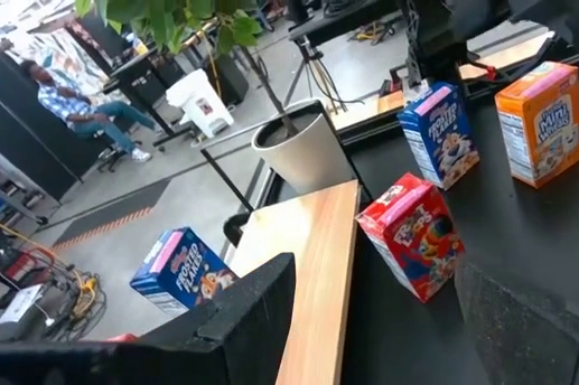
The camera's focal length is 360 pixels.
| gripper-frame in-plane TCP move to the orange box at (538,102) | right by 18.8 cm and up by 2.8 cm |
| jaws-to-blue cereal box at (433,118) translation | right by 9.9 cm, up by 0.4 cm and forward by 35.9 cm |
| end effector to the orange box at (538,102) axial | 28.7 cm |
| the red box at (405,219) left-right relation to gripper | right |
| the plant pot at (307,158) offset left or right of the fingertips | left by 6.5 cm |
| fingers to the red box at (405,219) forward along the tool axis | 21.5 cm |
